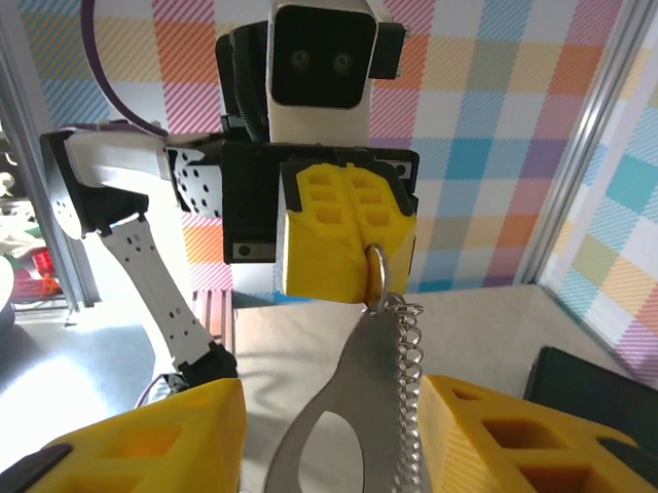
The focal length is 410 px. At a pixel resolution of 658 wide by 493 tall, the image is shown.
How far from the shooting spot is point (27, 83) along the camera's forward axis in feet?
1.96

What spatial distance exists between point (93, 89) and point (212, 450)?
2.332 feet

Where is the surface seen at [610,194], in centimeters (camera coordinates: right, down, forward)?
(57.0, -10.6, 79.8)

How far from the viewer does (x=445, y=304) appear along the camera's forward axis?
88.3 cm

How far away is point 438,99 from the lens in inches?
28.96

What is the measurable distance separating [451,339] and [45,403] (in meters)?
0.71

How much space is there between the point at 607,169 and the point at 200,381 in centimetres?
84.6

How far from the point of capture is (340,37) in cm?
16.2

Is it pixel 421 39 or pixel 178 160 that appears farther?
pixel 421 39

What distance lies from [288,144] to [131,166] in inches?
9.78

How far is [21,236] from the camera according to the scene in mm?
920

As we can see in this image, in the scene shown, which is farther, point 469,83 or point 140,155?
point 469,83

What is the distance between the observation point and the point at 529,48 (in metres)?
0.72

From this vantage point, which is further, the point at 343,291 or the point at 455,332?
the point at 455,332

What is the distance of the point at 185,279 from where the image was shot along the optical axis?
0.85 m

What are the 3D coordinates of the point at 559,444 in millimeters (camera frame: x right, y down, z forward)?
(36, 30, 61)

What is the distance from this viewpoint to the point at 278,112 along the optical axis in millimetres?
187
